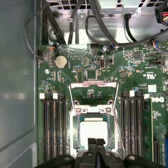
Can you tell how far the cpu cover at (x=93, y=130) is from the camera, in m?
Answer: Maybe 0.212 m.
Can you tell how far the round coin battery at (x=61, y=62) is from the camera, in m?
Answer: Maybe 0.221 m.
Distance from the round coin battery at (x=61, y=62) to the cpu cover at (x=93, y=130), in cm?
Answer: They're about 11.8 cm apart.
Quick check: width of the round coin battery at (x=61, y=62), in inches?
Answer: Close to 0.9 in.
